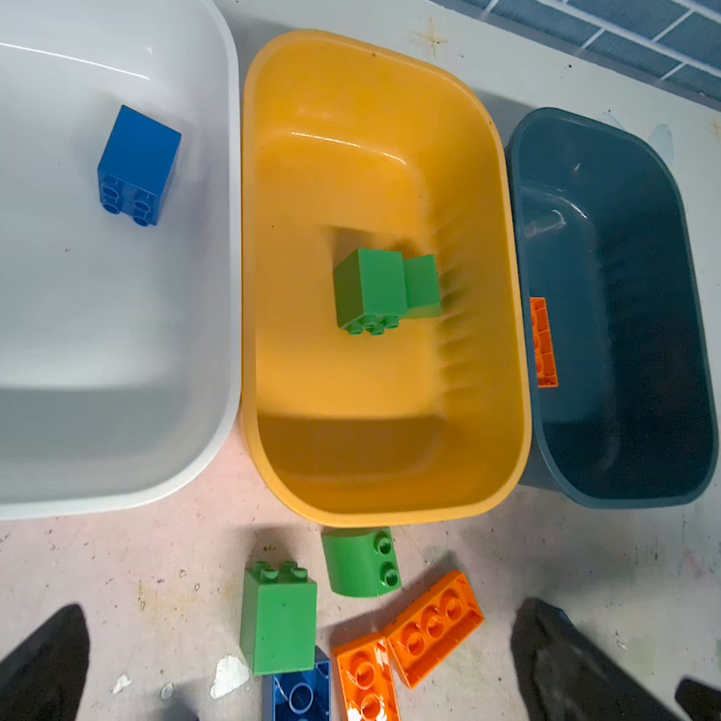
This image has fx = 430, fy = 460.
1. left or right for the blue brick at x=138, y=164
left
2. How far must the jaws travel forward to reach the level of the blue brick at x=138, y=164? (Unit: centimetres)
17.8 cm
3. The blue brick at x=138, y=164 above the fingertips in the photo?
yes
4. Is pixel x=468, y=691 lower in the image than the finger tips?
yes
